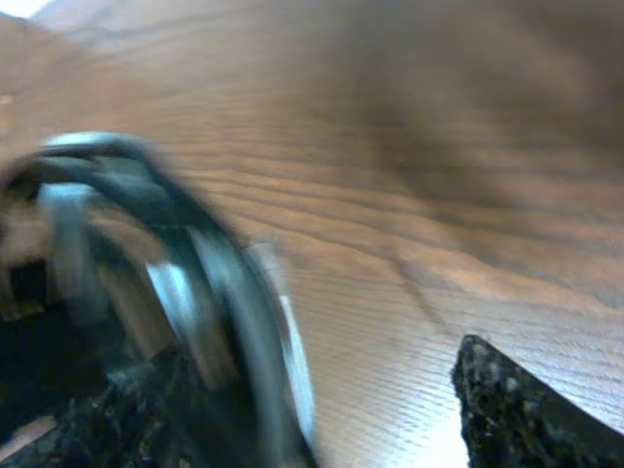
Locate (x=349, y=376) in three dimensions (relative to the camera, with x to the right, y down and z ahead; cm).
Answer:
(2.2, 8.4, 25.0)

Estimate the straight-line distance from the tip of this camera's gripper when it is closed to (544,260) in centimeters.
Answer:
14.6

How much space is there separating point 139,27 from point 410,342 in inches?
17.13

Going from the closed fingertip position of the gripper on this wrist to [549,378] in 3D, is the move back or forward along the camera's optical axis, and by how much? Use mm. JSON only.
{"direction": "forward", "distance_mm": 91}

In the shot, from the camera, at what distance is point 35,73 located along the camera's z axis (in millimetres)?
644

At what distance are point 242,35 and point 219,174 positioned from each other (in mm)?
116

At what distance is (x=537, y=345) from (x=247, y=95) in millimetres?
262

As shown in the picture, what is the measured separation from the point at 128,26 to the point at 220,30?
0.18m

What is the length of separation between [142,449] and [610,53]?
0.23 meters

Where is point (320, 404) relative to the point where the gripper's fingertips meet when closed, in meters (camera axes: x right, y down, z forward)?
(0.005, 0.071, 0.165)

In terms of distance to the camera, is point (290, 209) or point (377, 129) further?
point (290, 209)

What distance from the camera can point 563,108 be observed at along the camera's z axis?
0.635ft

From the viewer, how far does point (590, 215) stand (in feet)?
0.60

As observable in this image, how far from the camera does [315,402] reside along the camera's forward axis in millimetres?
262

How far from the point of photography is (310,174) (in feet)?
0.93

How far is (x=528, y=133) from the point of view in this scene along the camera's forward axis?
20.2cm

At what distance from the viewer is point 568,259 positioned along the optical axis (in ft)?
0.61

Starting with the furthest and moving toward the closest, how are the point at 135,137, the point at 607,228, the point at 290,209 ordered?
1. the point at 135,137
2. the point at 290,209
3. the point at 607,228

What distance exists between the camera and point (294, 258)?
285mm

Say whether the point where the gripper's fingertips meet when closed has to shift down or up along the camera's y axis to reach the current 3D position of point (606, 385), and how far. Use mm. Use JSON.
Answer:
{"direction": "down", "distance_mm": 28}

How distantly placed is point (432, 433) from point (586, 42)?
20.2 cm

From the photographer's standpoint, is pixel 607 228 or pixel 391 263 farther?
pixel 391 263

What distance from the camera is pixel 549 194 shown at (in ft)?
0.64

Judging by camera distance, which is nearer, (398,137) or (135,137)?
(398,137)

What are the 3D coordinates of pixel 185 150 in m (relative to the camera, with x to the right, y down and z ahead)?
(-0.113, -0.075, 0.377)

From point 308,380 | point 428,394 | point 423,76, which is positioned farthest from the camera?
point 308,380

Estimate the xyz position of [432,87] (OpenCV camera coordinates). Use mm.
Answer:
(68, -82, 236)
